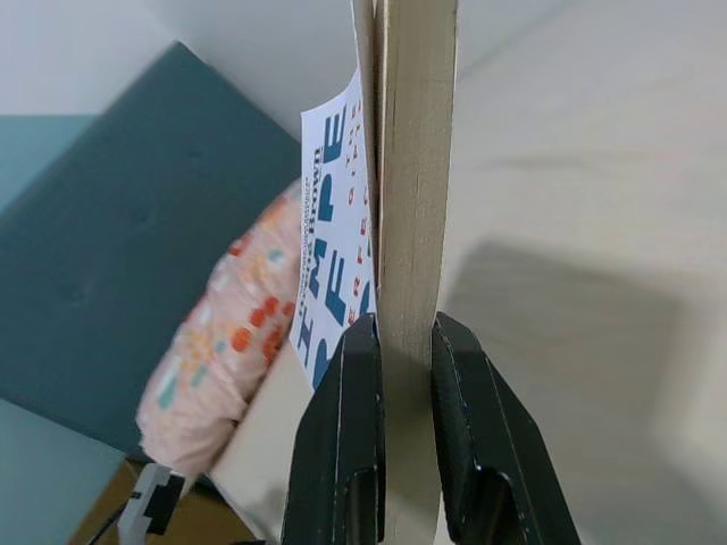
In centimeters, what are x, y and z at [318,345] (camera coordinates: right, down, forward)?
(-1.9, 3.3, 19.6)

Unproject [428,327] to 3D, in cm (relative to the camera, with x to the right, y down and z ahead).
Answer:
(1.4, 1.2, 9.5)

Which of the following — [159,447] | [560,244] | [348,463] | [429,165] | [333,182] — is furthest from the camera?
[159,447]

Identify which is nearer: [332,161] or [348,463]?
[348,463]

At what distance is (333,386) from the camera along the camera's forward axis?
0.264 feet

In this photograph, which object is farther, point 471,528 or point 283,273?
point 283,273

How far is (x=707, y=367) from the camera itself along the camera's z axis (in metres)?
0.228

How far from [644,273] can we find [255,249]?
663 millimetres

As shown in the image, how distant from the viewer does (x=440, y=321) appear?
0.096 meters

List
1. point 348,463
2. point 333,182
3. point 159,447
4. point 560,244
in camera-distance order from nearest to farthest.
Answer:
1. point 348,463
2. point 333,182
3. point 560,244
4. point 159,447

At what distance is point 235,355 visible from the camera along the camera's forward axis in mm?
748

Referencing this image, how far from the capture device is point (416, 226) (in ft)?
0.301

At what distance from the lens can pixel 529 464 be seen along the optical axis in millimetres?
67

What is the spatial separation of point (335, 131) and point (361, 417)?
0.489 feet

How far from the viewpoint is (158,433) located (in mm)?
724

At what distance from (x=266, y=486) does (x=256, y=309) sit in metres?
0.329

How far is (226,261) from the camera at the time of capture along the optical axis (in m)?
0.857

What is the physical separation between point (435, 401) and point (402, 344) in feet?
0.042

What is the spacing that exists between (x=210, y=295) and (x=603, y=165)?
669 millimetres

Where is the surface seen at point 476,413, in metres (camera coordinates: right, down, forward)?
(0.018, 0.023, 0.073)

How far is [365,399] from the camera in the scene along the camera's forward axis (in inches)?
2.94

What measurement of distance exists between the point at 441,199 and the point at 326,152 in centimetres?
13.0

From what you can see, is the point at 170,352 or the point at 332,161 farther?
the point at 170,352
